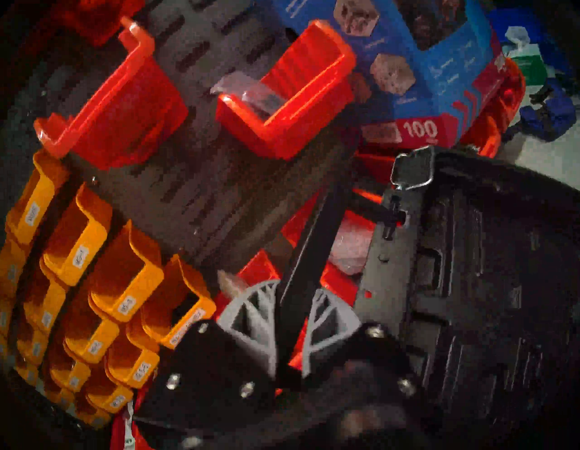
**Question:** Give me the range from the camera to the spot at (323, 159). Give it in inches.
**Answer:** Approx. 13.3in.

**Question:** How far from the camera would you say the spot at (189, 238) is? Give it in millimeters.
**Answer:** Approx. 316mm.

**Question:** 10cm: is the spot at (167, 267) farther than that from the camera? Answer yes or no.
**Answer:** Yes.

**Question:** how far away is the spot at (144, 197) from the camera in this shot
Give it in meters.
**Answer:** Approx. 0.281m.

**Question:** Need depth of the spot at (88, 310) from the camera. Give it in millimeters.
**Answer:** Approx. 281mm.

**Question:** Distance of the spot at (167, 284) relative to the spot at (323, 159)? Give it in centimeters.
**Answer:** Approx. 29.5cm.

